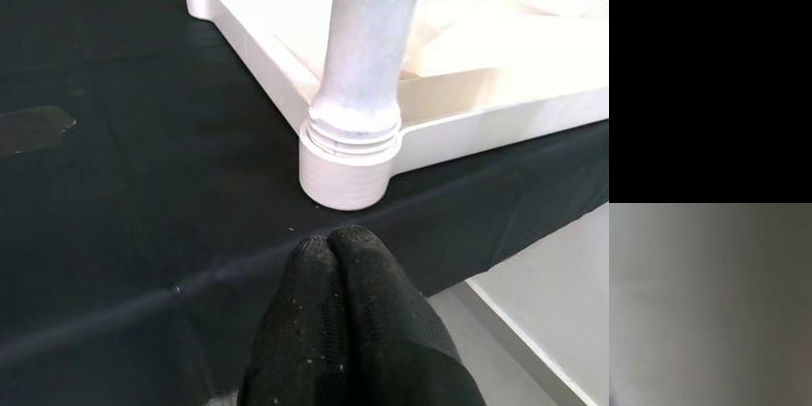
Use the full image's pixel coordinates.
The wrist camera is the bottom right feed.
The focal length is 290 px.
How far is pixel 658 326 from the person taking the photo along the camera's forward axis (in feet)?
0.166

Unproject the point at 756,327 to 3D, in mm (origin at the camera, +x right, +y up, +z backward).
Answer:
(8, -4, -50)

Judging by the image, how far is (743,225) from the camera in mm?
45

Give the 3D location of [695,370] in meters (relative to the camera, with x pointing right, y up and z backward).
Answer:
(-0.003, -0.012, -0.052)

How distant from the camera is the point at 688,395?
0.178 feet

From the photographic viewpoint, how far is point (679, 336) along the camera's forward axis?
50mm

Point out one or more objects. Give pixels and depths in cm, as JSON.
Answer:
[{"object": "leg", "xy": [725, 322], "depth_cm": 5.0}]

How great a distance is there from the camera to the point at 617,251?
0.049m

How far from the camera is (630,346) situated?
0.054 metres

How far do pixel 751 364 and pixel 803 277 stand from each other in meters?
0.018

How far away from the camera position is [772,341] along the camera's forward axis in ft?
0.168

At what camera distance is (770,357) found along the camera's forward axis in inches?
2.05

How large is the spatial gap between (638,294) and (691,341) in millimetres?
13

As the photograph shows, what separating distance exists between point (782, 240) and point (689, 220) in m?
0.015

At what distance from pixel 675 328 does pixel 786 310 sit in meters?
0.019
